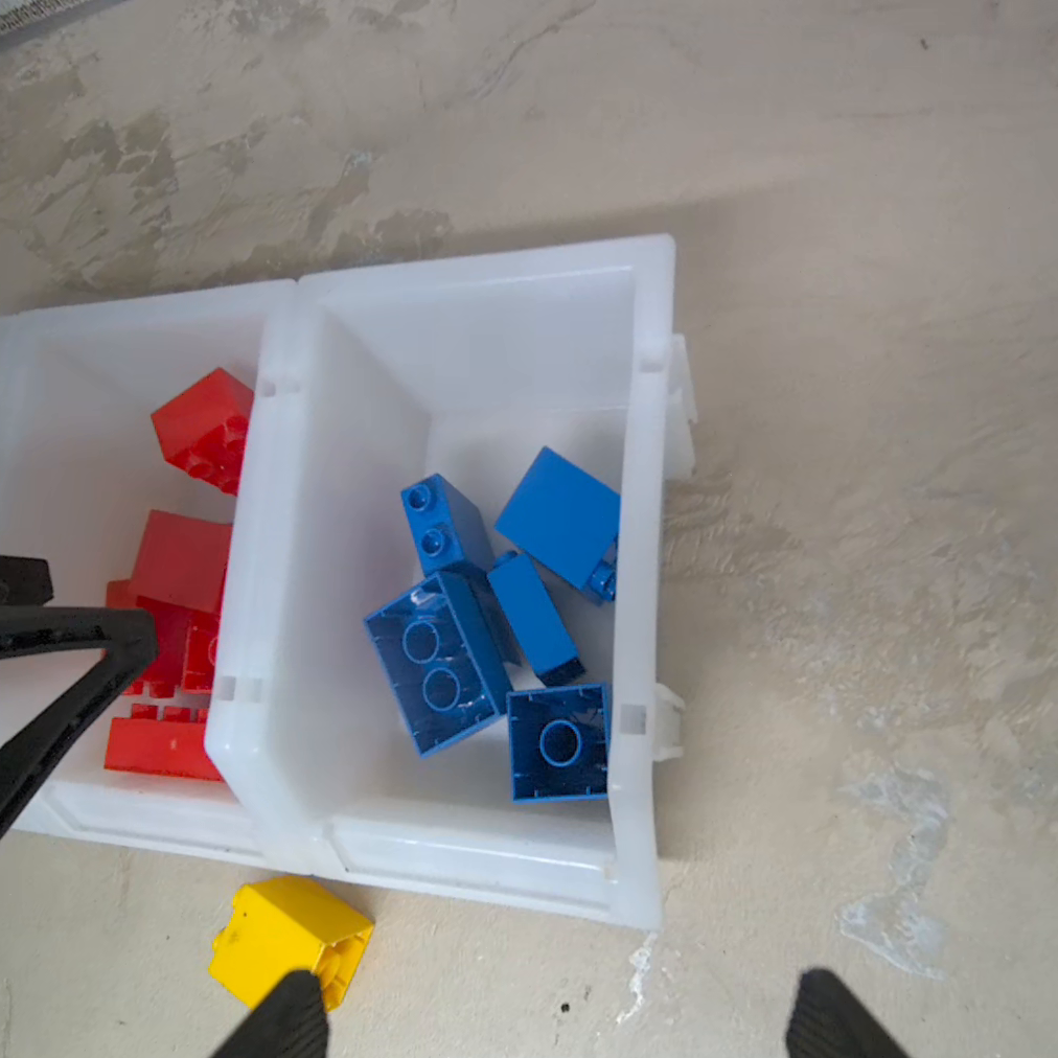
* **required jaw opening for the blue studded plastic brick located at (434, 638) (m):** 0.037
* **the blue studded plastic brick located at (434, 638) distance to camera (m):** 0.235
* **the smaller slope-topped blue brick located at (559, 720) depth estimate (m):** 0.216
